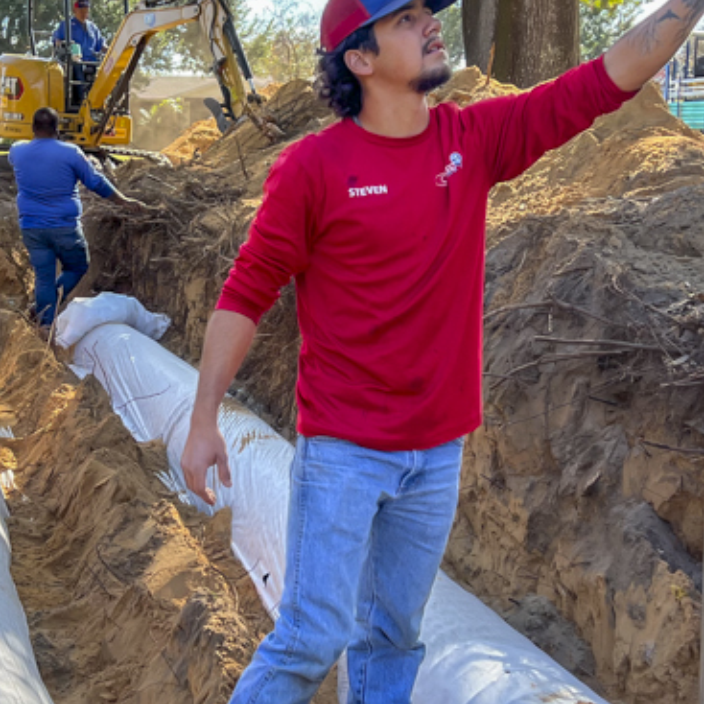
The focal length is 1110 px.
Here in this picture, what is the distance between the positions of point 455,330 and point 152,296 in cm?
830

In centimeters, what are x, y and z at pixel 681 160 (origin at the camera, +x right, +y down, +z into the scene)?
(190, -111, 638)

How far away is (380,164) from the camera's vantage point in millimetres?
2562

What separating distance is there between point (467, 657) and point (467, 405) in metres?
0.97

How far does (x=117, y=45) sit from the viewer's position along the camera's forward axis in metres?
13.1

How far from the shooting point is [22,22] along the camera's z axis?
31329 mm

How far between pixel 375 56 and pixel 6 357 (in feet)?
22.4

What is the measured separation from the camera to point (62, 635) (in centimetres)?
461

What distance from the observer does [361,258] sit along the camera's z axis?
257cm

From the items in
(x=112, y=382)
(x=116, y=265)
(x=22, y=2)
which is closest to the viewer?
(x=112, y=382)

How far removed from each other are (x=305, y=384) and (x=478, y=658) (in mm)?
1125

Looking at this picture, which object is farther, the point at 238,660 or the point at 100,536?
the point at 100,536

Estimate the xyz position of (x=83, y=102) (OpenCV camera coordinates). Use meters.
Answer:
(-3.61, -3.36, 14.73)

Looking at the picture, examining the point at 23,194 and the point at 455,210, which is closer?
the point at 455,210

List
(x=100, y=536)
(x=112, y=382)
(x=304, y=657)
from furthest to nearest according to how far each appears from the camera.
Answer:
1. (x=112, y=382)
2. (x=100, y=536)
3. (x=304, y=657)

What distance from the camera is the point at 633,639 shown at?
12.6 feet

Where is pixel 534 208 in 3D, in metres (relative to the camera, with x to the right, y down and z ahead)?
(1.12, -0.88, 6.79)

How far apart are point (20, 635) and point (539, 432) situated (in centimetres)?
224

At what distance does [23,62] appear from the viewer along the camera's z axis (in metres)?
14.8

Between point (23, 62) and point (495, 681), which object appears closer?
point (495, 681)

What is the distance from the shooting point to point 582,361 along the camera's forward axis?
4.67 m

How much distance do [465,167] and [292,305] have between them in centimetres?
483

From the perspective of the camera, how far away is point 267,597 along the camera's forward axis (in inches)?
179
